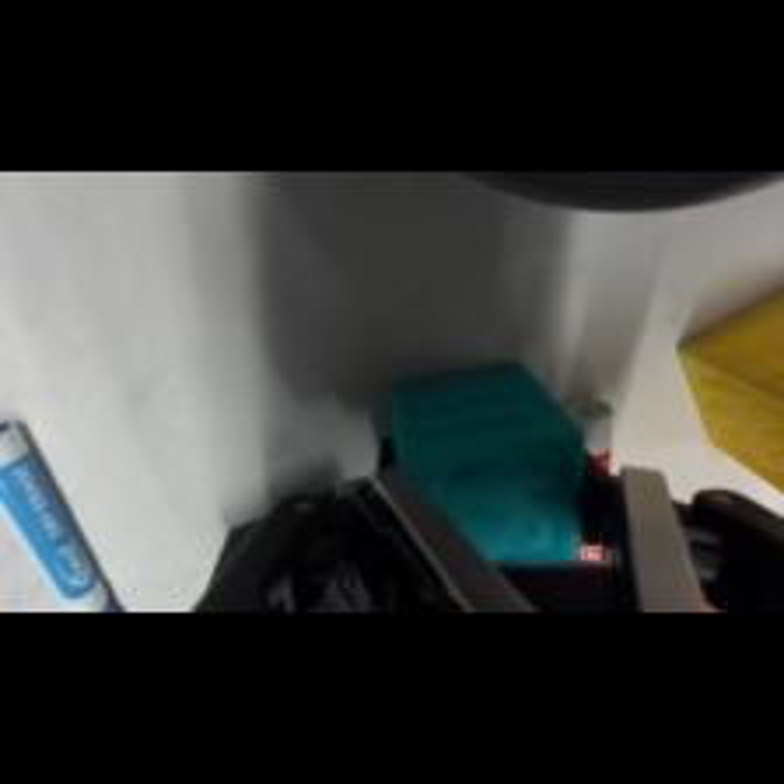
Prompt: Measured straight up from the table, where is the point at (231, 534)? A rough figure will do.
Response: 0cm

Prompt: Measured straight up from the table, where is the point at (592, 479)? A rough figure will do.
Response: 5cm

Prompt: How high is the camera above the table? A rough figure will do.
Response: 16cm

